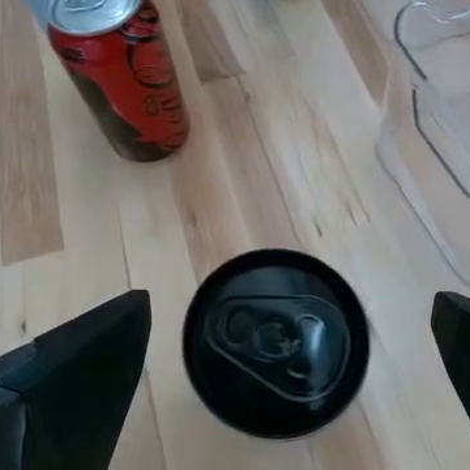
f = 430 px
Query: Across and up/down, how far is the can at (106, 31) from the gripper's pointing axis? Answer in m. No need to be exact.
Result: left by 0.09, then up by 0.08
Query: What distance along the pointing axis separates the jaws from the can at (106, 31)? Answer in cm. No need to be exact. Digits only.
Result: 16
